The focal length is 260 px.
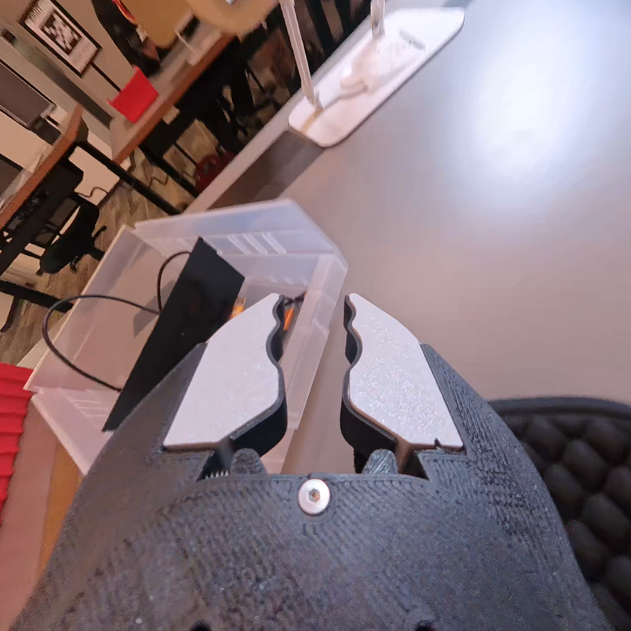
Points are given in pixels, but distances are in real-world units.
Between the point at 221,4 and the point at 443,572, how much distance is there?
1.271ft

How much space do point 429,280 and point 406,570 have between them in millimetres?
209

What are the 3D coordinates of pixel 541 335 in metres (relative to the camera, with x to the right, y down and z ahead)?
(0.145, 0.013, 0.170)

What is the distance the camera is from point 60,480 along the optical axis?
12.78 inches

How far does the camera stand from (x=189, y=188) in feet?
5.624

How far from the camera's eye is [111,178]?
11.787 ft

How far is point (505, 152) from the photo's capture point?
0.232 metres

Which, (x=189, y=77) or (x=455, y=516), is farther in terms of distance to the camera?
(x=189, y=77)

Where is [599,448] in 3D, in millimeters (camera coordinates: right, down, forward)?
(136, 64, 127)

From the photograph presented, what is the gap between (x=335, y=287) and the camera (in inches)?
8.71

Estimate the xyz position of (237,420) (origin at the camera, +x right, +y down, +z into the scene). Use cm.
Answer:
(-2.0, 2.7, 6.8)

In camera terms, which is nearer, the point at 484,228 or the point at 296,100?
the point at 484,228

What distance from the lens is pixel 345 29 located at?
160.0 cm

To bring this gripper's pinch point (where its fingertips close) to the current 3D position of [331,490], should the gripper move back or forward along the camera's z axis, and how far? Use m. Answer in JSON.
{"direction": "back", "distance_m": 0.094}

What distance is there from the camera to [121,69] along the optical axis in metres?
3.949

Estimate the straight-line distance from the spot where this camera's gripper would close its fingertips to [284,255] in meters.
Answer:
0.117

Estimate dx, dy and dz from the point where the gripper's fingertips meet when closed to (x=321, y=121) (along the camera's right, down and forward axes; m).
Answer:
(0.009, -0.276, 0.246)

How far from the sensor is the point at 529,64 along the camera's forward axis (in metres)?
0.254

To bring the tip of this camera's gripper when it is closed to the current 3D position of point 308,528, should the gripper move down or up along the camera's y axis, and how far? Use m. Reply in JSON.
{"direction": "down", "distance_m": 0.046}

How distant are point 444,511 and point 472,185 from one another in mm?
268

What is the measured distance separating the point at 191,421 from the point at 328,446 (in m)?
0.166

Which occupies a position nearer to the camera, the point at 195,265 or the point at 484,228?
the point at 484,228

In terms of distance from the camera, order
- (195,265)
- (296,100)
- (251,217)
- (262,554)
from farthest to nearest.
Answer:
(296,100)
(195,265)
(251,217)
(262,554)

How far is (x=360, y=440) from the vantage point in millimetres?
73

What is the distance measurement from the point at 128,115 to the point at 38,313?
3406 millimetres

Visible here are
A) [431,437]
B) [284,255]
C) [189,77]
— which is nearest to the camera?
[431,437]

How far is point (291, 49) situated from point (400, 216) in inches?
76.00
